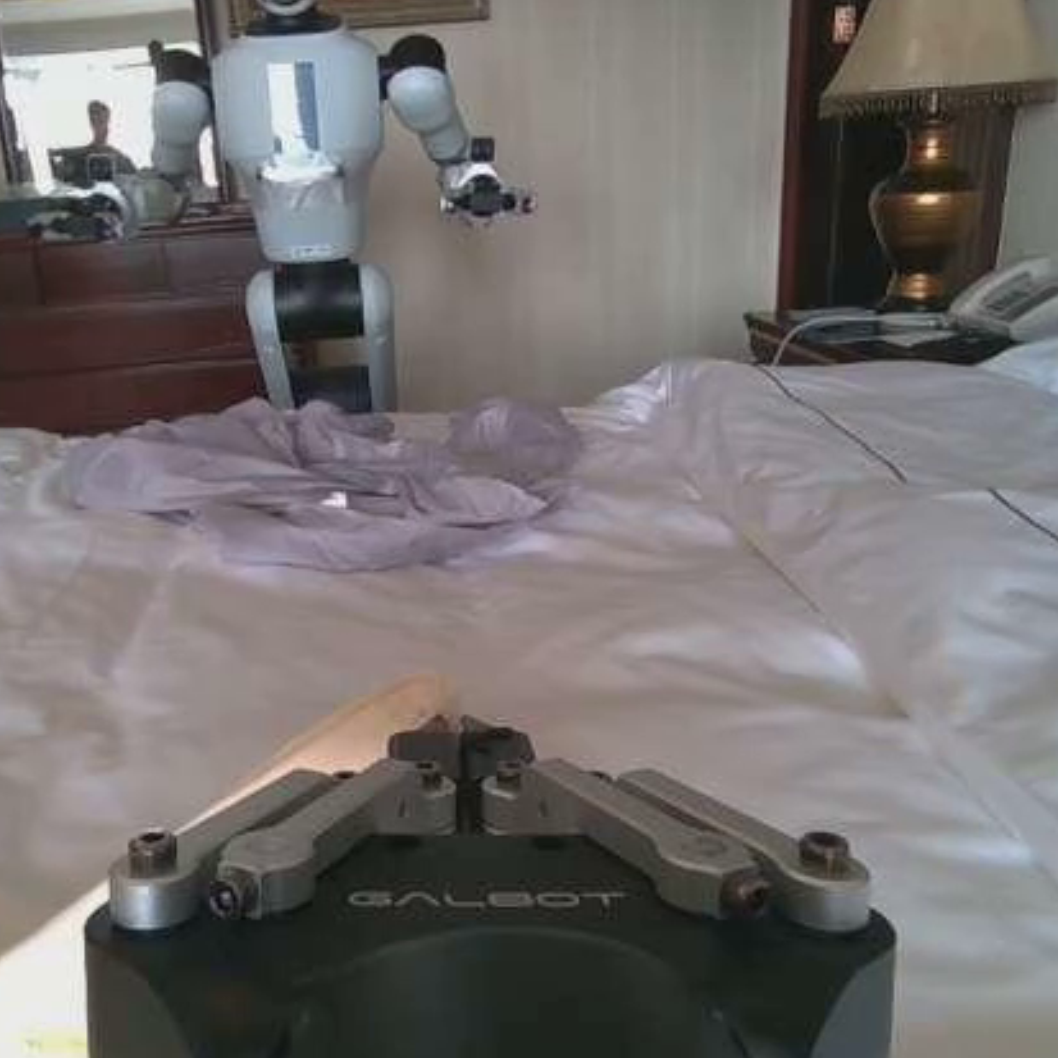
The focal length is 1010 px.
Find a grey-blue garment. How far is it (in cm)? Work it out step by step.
Pixel: (316, 485)
Edges: (67, 485), (559, 485)
Span in pixels = 559 - 67 = 492 px
Actual span ≈ 57.1 cm
Distance = focal length × actual span / span in pixels = 1010 × 57.1 / 492 = 117.2 cm
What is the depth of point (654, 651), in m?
0.709
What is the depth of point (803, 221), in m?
3.239
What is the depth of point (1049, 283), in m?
1.813
